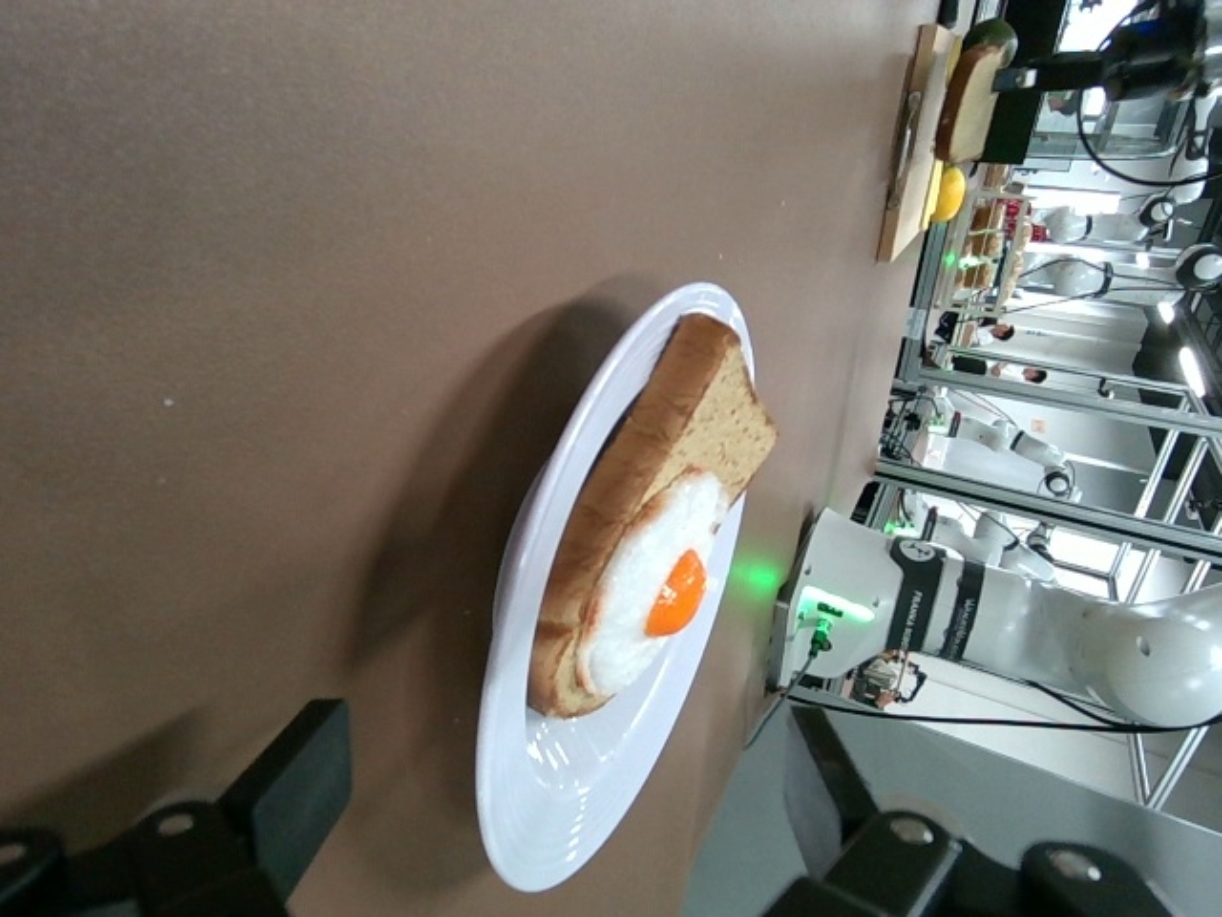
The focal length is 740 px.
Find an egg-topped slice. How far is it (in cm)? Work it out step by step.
Position in the image: (652, 587)
Endpoints: (600, 692), (709, 475)
Size in pixels = sqrt((709 - 600)**2 + (692 - 475)**2) = 243 px
Real size ~ 8.7 cm
Distance from the camera = focal length * real size / size in pixels = 740 * 8.7 / 243 = 26.5 cm
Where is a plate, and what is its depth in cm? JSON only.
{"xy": [558, 782], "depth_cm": 26.0}
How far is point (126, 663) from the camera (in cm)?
12.9
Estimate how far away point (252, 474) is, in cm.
14.4
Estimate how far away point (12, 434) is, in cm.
10.5
